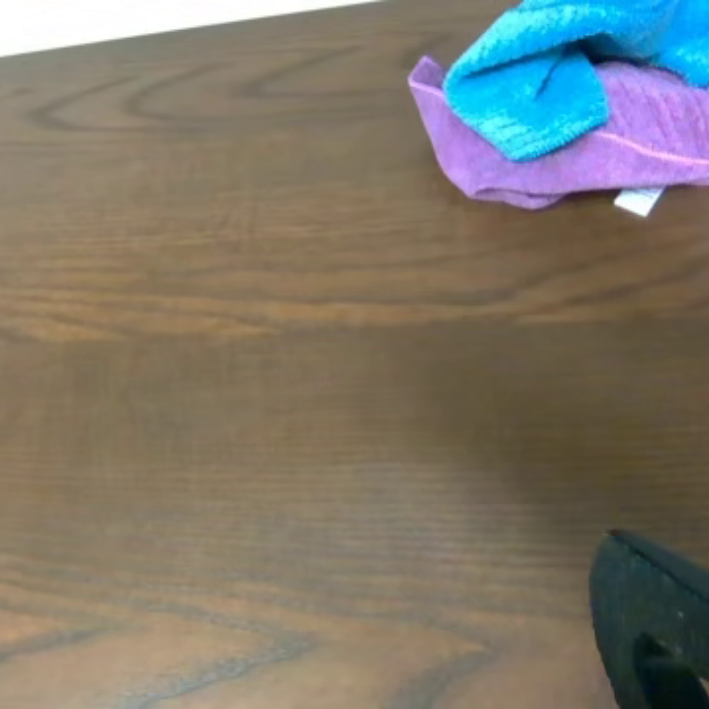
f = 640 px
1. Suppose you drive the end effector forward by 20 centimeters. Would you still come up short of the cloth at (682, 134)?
yes
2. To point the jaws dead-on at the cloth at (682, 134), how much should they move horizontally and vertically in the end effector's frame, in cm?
24.0 centimeters to the right, 3.3 centimeters up
